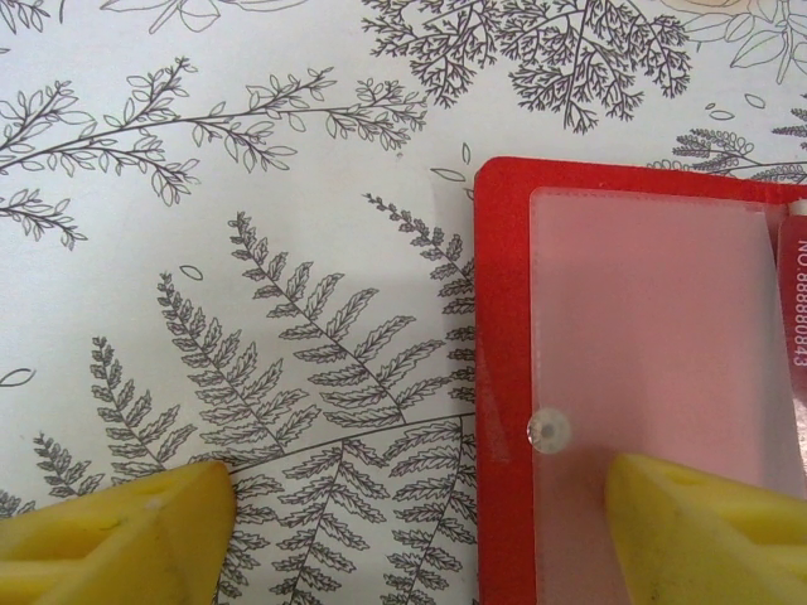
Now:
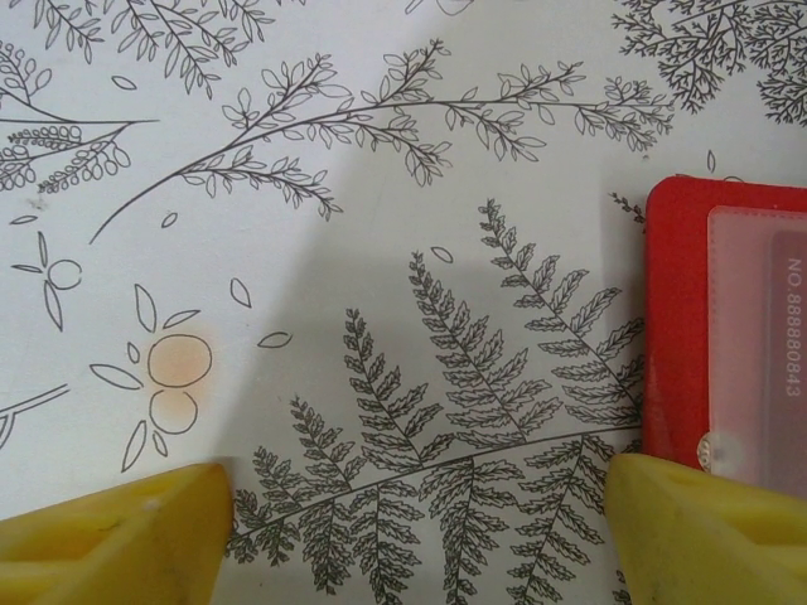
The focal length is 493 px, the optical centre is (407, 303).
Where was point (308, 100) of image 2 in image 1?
[48, 129]
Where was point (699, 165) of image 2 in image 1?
[454, 158]
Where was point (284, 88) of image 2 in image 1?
[21, 119]
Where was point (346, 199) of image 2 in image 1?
[90, 226]
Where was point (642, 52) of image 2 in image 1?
[393, 52]
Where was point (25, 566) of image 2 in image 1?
on the gripper
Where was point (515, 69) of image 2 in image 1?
[263, 80]
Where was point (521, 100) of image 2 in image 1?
[270, 110]
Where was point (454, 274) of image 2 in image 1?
[204, 291]
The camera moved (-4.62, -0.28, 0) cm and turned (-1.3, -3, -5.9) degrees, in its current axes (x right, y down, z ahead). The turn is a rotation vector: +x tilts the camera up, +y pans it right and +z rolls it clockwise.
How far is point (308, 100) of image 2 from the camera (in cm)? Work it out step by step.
Same point in image 1: (48, 129)
Lens distortion: small
Corrected for the turn = (48, 129) rotated by (1.3, 3, 5.9) degrees = (103, 89)
Shift in x = 103 - 308 = -205 px
Pixels from centre = 103 - 407 = -304 px
Depth = (focal length × move right - pixels from centre × move ahead) / shift = (493 × (-4.62) - (-304) × 0) / (-205) = (-2277.66 - 0) / (-205) = -2277.66 / (-205) = 11.1 cm
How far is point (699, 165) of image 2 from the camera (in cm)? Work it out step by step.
Same point in image 1: (454, 158)
Lens distortion: small
Corrected for the turn = (454, 158) rotated by (1.3, 3, 5.9) degrees = (496, 152)
Shift in x = 496 - 699 = -203 px
Pixels from centre = 496 - 407 = 89 px
Depth = (focal length × move right - pixels from centre × move ahead) / shift = (493 × (-4.62) - 89 × 0) / (-203) = (-2277.66 - 0) / (-203) = -2277.66 / (-203) = 11.2 cm
